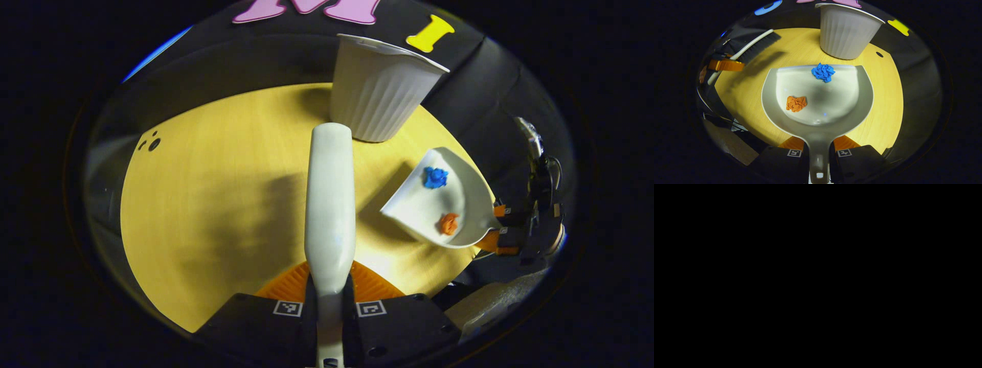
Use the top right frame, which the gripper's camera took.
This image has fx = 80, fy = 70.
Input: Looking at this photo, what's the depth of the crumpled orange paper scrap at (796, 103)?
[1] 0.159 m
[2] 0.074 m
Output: 1
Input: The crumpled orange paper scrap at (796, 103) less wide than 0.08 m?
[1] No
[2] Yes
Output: 2
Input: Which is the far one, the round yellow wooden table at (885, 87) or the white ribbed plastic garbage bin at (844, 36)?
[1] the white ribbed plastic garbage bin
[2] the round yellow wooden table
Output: 2
